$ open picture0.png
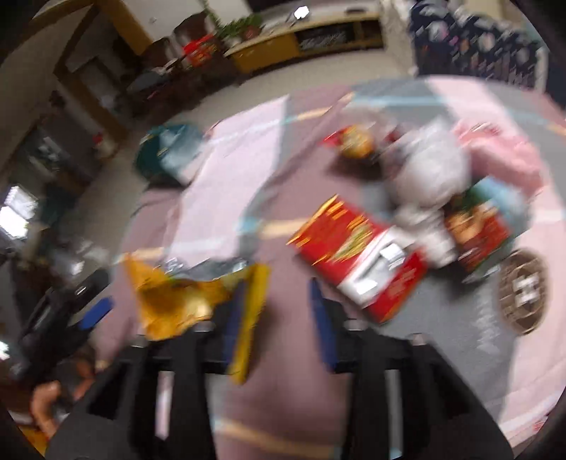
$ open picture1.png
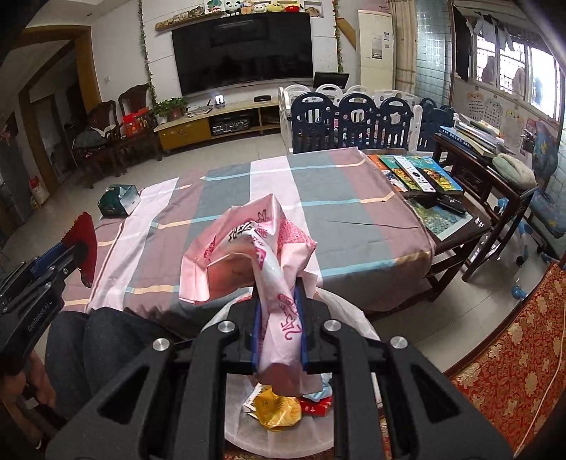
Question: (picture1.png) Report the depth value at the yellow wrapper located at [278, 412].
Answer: 252 mm

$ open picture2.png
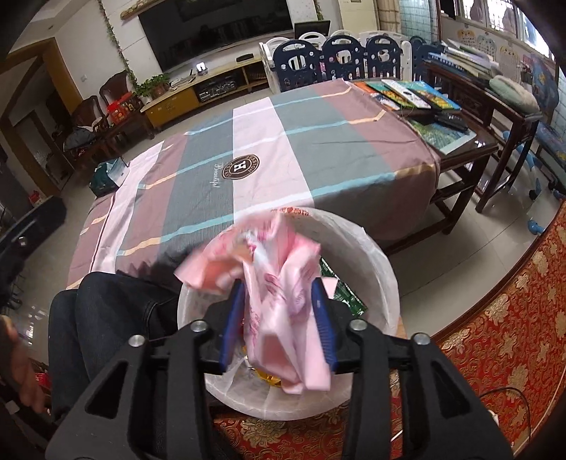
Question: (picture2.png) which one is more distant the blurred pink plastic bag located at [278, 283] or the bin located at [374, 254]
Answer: The bin

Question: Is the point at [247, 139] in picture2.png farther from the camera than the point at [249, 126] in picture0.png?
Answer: Yes

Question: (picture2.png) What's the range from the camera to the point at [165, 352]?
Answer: 63 mm

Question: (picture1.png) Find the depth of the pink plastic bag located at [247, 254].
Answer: 112 mm

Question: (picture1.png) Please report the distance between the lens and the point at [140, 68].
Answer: 1752 mm

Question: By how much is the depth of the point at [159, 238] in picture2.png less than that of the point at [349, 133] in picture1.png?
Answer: 1235 mm

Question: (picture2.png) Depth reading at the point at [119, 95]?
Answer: 1822 mm

